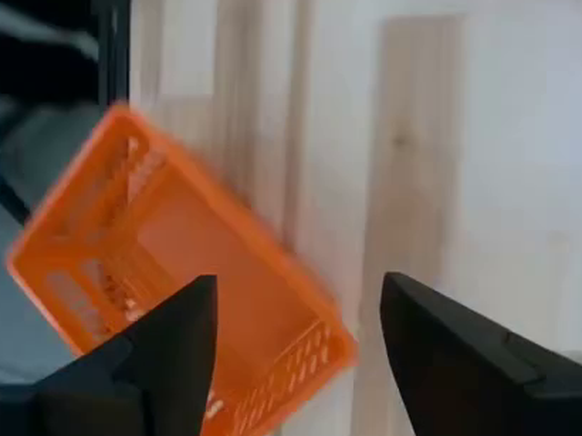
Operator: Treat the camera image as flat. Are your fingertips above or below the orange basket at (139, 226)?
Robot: Below
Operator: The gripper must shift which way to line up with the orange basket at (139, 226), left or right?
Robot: Left
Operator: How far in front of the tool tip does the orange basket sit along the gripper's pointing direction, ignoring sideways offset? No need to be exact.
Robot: 18 cm
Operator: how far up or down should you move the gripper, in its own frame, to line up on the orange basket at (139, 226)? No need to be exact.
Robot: Down 6 cm
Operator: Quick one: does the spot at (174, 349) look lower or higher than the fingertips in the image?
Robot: Lower
